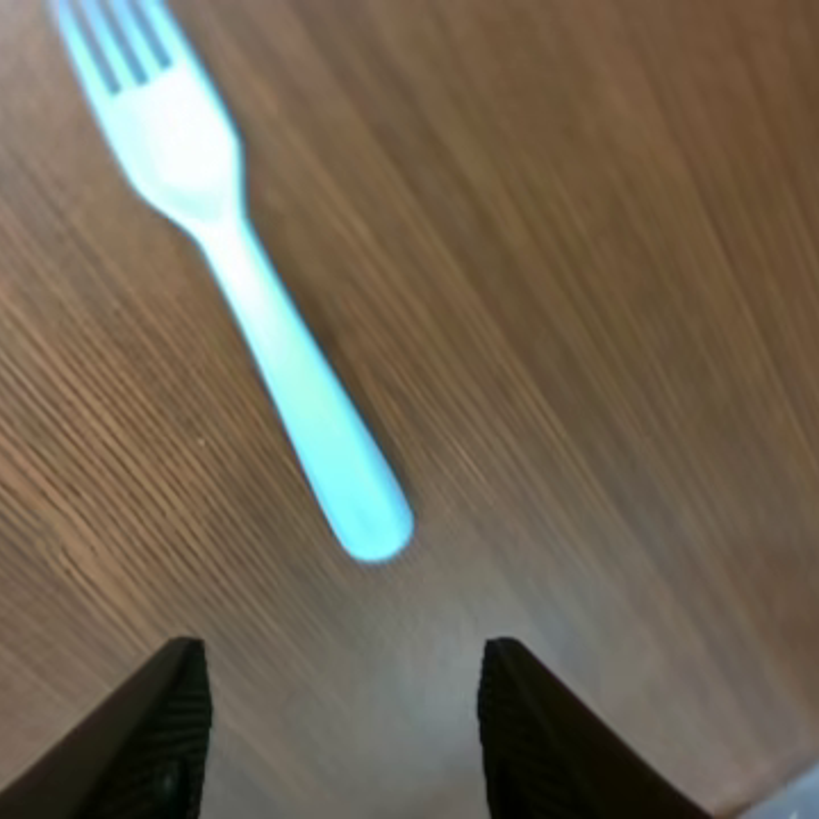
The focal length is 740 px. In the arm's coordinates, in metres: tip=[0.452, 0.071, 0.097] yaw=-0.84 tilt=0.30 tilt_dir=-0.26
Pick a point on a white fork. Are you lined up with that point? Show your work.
White fork: at (155, 101)
Going straight down, the gripper lands at: (244, 425)
Error right in the image: about -0.018 m
Error up in the image: about 0.079 m
Image right, in the arm's axes = (cos(yaw), sin(yaw)) = (cos(-0.84), sin(-0.84)) = (0.667, -0.745)
Image up, in the arm's axes = (-sin(yaw), cos(yaw)) = (0.745, 0.667)
Move = error right * image right + error up * image up = -0.018 * (0.667, -0.745) + 0.079 * (0.745, 0.667) = (0.047, 0.066) m
Goal = tip + move = (0.452, 0.071) + (0.047, 0.066) = (0.499, 0.137) m
Distance to move = sqrt(0.047^2 + 0.066^2) = 0.081 m
Lined up (within 0.02 m)? 0.081 >= 0.02, so no
